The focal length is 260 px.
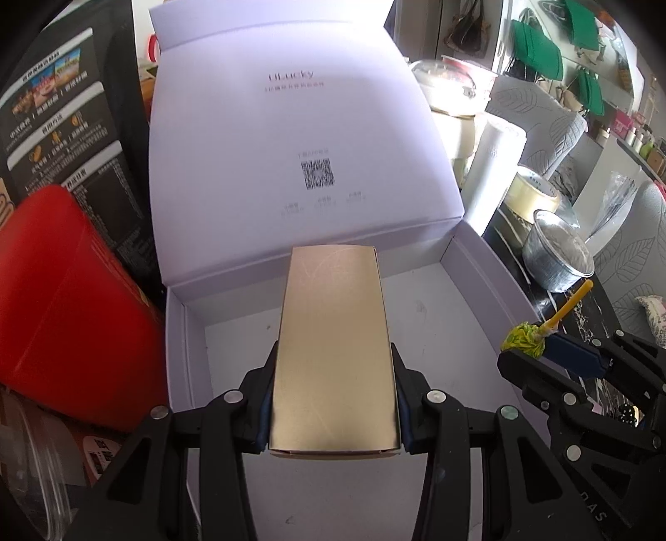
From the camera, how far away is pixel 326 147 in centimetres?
15.1

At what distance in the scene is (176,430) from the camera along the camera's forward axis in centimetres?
6.1

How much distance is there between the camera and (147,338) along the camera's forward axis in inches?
4.40

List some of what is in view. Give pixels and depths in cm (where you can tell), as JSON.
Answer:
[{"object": "lollipop", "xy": [523, 335], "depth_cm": 10.4}, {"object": "red container", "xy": [71, 300]}, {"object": "flat gold box", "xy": [333, 346], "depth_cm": 9.4}, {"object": "open white gift box", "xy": [479, 266], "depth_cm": 17.5}, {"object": "black printed package", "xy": [63, 125]}]

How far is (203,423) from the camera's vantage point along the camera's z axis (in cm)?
6.2

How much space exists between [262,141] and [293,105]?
37 mm

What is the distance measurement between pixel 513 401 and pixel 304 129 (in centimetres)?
25.0

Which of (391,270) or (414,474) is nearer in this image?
(414,474)

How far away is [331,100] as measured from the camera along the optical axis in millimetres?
150

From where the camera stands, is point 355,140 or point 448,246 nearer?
point 355,140

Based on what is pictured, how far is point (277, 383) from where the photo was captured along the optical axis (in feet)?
0.275

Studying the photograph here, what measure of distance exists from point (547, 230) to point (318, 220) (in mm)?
279

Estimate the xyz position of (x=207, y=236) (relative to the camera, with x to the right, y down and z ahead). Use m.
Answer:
(-0.074, -0.027, 0.138)

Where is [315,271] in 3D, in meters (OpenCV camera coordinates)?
(-0.007, -0.005, 0.119)

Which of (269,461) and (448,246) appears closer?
(269,461)

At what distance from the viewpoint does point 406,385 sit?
85mm

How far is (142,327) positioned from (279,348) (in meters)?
0.085

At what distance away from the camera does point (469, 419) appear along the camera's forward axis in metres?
0.067
